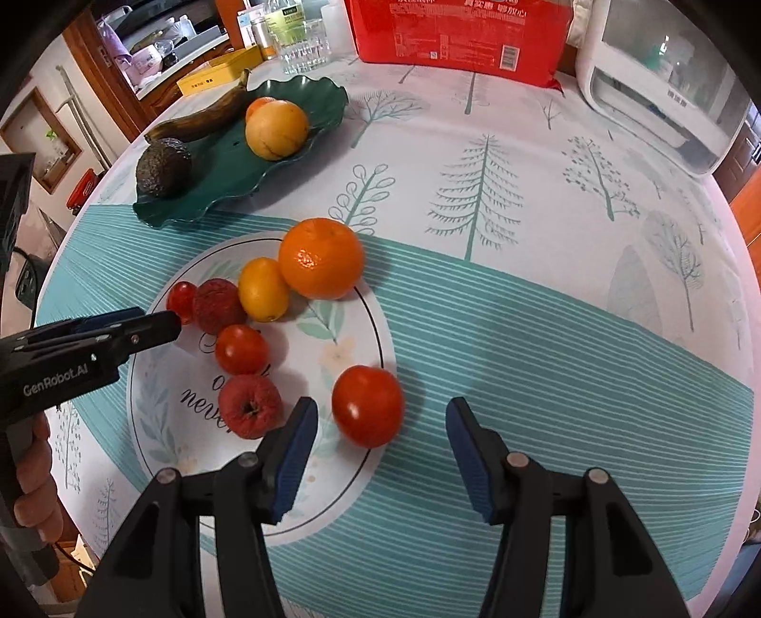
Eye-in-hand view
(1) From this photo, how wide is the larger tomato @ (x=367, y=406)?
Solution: 1.3 inches.
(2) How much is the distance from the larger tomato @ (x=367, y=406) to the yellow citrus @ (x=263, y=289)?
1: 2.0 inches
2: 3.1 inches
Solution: 2
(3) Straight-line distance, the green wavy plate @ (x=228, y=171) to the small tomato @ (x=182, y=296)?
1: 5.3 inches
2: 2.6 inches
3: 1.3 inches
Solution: 1
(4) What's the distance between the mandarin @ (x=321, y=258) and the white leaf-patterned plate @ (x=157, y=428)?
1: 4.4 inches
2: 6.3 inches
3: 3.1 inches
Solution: 2
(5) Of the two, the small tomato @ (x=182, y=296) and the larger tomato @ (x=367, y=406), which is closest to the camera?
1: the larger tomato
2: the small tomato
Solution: 1
